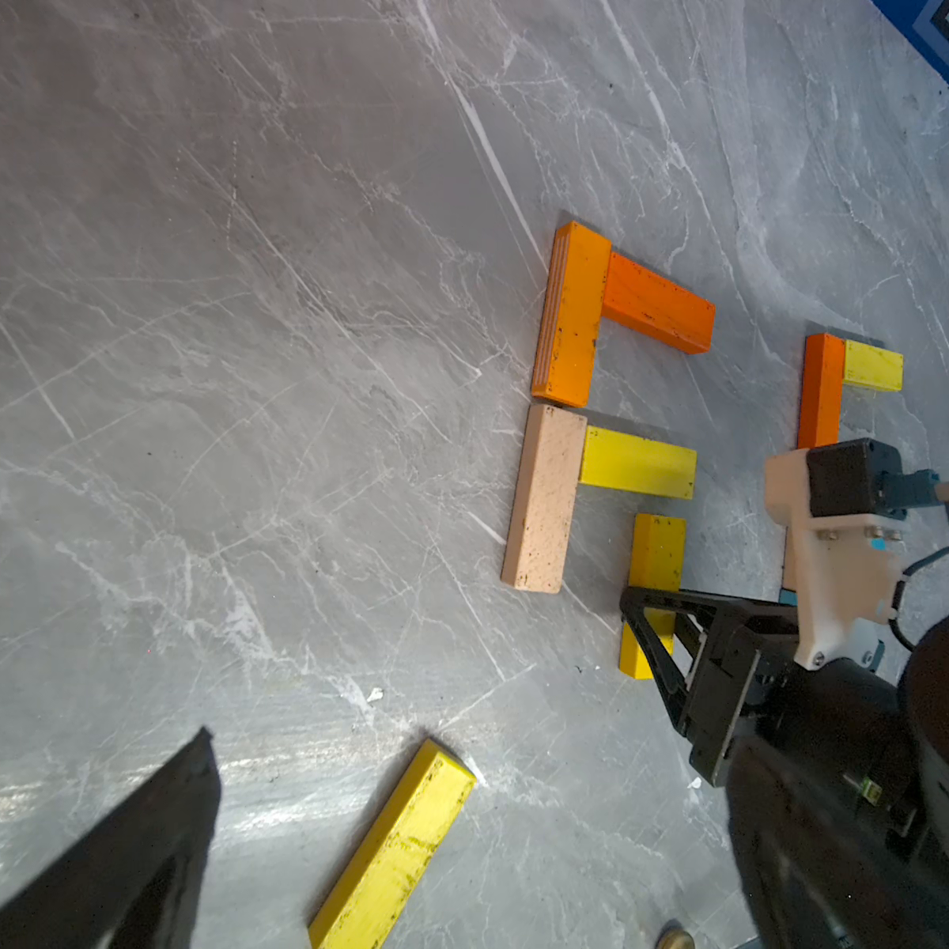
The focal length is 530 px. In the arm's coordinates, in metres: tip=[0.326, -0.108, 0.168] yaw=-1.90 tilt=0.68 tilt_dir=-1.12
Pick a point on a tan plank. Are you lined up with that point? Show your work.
Tan plank: at (544, 498)
Spot straight below the gripper: (301, 591)
Offset right in the image ≈ 0.116 m
Offset up in the image ≈ 0.033 m
Image right, in the arm's axes = (cos(yaw), sin(yaw)) = (cos(-1.90), sin(-1.90)) = (-0.323, -0.946)
Image up, in the arm's axes = (-sin(yaw), cos(yaw)) = (0.946, -0.323)
Move = offset right × image right + offset up × image up = 0.116 × (-0.323, -0.946) + 0.033 × (0.946, -0.323) = (-0.006, -0.120) m
Goal = tip + move = (0.326, -0.108) + (-0.006, -0.120) = (0.320, -0.228) m
Distance to move = √((-0.006)² + (-0.120)²) = 0.120 m
Lined up (within 0.02 m)? 0.120 ≥ 0.02, so no
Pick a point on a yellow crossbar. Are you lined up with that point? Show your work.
Yellow crossbar: at (636, 463)
Spot straight below the gripper: (301, 591)
Offset right in the image ≈ 0.181 m
Offset up in the image ≈ 0.050 m
Image right, in the arm's axes = (cos(yaw), sin(yaw)) = (cos(-1.90), sin(-1.90)) = (-0.323, -0.946)
Image up, in the arm's axes = (-sin(yaw), cos(yaw)) = (0.946, -0.323)
Move = offset right × image right + offset up × image up = 0.181 × (-0.323, -0.946) + 0.050 × (0.946, -0.323) = (-0.011, -0.187) m
Goal = tip + move = (0.326, -0.108) + (-0.011, -0.187) = (0.315, -0.295) m
Distance to move = √((-0.011)² + (-0.187)²) = 0.187 m
Lined up (within 0.02 m)? 0.187 ≥ 0.02, so no
